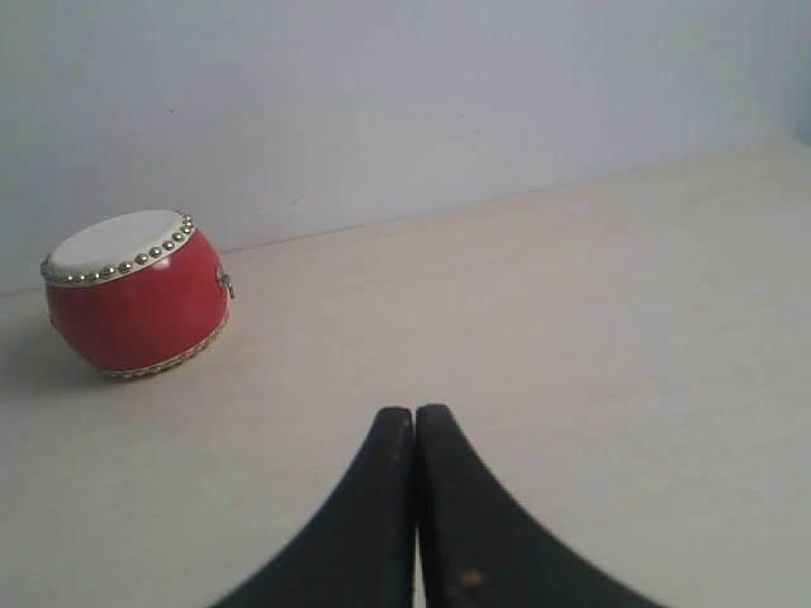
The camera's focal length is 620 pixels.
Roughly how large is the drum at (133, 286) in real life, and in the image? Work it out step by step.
Real span: about 14.1 cm
Edges: (101, 222), (173, 365)
Apparent span = sqrt((173 - 101)^2 + (365 - 222)^2) = 160 px
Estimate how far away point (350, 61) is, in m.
0.61
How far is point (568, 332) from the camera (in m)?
0.46
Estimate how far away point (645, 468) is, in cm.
34.4
